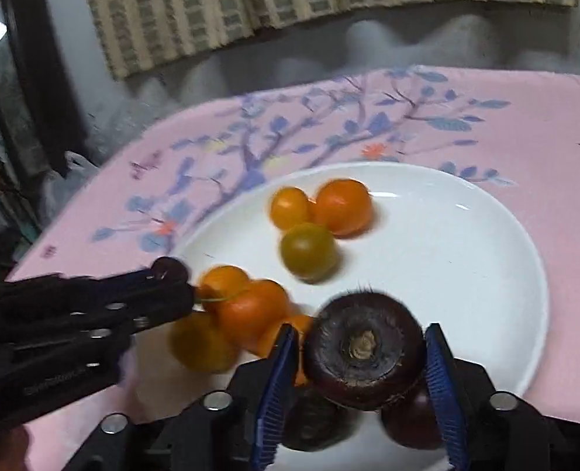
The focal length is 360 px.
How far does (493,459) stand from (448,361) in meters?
0.036

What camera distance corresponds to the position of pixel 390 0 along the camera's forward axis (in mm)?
681

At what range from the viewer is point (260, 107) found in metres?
0.536

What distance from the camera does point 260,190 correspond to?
30.6 centimetres

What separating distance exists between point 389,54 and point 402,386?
949 mm

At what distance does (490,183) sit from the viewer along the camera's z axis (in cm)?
26.6

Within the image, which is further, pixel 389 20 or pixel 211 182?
pixel 389 20

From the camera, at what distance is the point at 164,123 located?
0.639 m

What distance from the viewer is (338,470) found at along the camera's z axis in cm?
13.9

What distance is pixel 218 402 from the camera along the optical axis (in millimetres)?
79

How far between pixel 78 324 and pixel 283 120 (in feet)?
1.335

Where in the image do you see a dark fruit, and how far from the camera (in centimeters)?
[363,350], 10.2 centimeters

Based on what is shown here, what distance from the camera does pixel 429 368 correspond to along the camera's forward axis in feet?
0.322

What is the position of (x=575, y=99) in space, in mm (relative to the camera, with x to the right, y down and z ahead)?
(352, -182, 327)

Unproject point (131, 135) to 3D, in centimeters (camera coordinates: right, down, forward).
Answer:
(-55.3, -33.2, 111.5)

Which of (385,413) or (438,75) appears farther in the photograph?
(438,75)

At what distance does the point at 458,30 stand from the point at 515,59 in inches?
6.71

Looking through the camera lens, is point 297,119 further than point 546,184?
Yes
